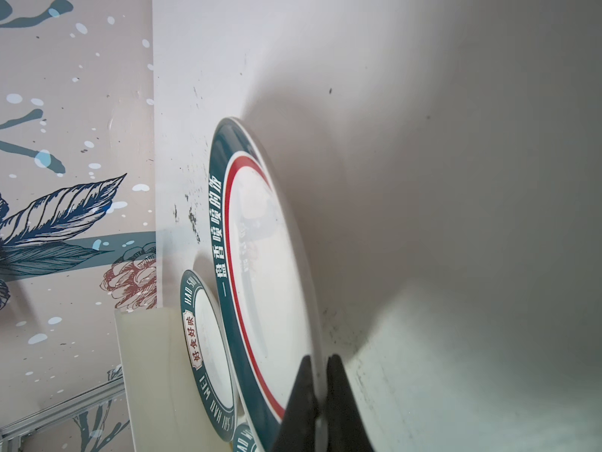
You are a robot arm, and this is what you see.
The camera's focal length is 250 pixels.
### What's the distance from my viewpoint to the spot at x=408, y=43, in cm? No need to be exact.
approx. 8 cm

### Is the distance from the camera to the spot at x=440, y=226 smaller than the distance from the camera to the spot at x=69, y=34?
yes

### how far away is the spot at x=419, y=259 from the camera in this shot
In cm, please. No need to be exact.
approx. 9 cm

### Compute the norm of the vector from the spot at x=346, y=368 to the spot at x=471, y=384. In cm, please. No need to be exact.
approx. 6 cm

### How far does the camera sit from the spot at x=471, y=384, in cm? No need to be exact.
approx. 8 cm

